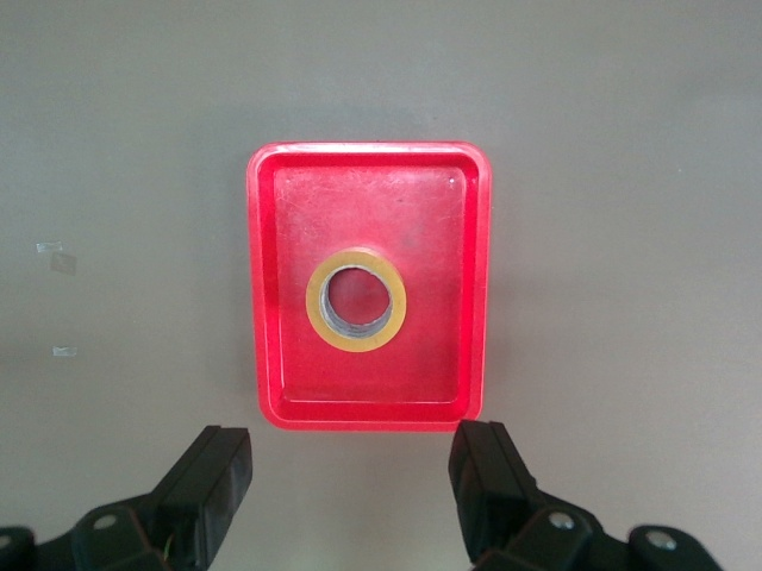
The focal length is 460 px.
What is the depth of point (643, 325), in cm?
54.9
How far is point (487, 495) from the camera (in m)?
0.13
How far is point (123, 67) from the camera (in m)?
0.51
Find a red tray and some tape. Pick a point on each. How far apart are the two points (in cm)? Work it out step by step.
Red tray: pixel (353, 219), depth ~ 53.5 cm
Tape: pixel (355, 338), depth ~ 51.4 cm
Difference across the image ~ 13.6 cm
Depth difference = 53.5 - 51.4 = 2.1 cm
Straight-line distance = sqrt(difference across the image**2 + depth difference**2) = sqrt(13.6**2 + 2.1**2) = 13.8 cm
